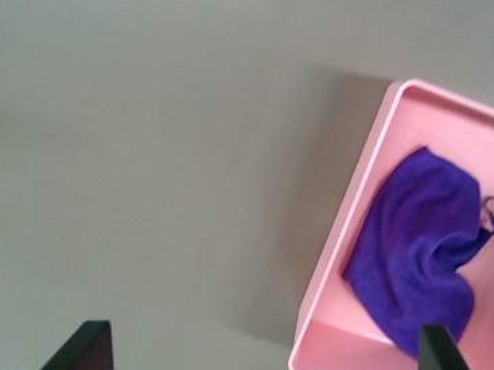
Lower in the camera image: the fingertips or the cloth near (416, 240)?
the fingertips

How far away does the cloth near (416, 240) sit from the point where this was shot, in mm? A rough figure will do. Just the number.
564

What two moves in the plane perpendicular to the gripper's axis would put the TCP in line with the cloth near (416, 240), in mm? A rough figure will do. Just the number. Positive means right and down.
[134, 88]

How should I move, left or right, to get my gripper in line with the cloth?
right

